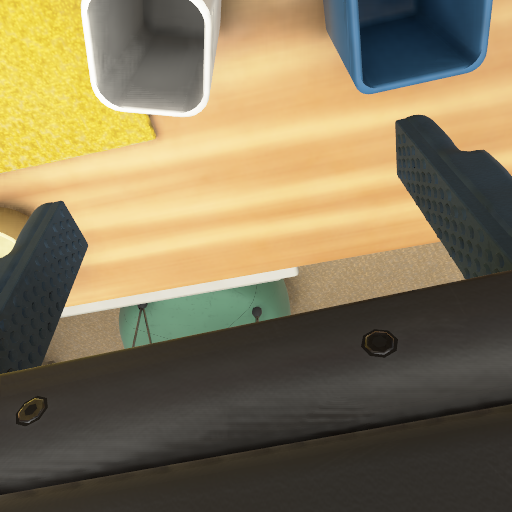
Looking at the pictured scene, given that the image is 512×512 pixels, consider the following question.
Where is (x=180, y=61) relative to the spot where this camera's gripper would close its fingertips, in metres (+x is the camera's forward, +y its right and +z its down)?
(0.094, -0.033, -0.083)

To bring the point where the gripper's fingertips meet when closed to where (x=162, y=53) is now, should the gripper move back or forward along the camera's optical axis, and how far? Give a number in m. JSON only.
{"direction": "forward", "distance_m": 0.101}

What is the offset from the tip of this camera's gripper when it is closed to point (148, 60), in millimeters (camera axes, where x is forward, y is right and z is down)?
(90, -50, -82)

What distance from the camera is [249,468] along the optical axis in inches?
1.98

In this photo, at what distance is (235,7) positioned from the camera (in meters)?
0.276

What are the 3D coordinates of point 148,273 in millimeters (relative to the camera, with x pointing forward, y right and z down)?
(421, -102, 17)

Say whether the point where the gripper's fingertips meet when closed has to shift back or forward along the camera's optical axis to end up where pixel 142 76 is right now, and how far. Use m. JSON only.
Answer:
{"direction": "forward", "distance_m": 0.071}

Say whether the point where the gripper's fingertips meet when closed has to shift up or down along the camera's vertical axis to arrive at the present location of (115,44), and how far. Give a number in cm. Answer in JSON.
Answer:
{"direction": "up", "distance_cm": 7.7}

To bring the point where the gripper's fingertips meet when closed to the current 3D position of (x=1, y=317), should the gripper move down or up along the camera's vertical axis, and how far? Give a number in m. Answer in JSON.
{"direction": "down", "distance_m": 0.038}

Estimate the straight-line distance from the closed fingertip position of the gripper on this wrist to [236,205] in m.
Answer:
0.223

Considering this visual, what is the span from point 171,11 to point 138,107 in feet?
0.381

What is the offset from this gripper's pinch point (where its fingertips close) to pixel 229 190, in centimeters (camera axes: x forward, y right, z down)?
(21.2, -1.3, -3.0)

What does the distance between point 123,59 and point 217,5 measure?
5.4 centimetres

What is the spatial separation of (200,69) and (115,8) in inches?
1.91

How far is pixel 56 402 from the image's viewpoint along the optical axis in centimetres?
6.5

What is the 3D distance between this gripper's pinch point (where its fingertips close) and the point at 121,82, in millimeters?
100

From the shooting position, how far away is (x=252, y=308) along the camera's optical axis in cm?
122.8

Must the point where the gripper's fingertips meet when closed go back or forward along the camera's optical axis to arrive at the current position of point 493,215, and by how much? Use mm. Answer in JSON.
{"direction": "back", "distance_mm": 57}

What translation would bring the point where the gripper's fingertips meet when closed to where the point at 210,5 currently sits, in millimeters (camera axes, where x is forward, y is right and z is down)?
(27, -10, -77)

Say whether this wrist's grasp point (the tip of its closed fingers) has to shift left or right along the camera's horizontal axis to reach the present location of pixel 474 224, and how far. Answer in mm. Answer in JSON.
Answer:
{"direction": "right", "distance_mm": 56}
